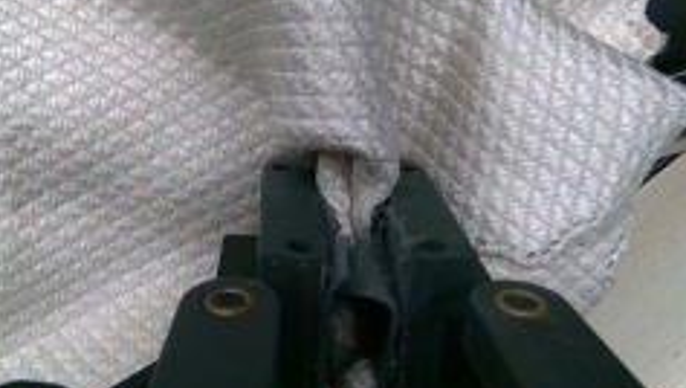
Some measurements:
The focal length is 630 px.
[request] Work out how far point 53,259 is from the camera's viewpoint.
[reply] 13.8 cm
[request] Work out how far point 56,13 is from the camera's viewpoint.
[reply] 12.3 cm
[request] Work out how far point 609,311 is from the camera's viewpoint.
[reply] 20.9 cm
[request] Work out how far point 589,238 is from the camera's viewpoint.
[reply] 14.3 cm
[request] Work out how far point 481,319 is from the camera's viewpoint.
[reply] 7.4 cm
[request] Work out how far point 163,152 is from the camera's viewpoint.
[reply] 13.1 cm
[request] In this picture, how far from the camera is point 111,369?
[reply] 13.7 cm
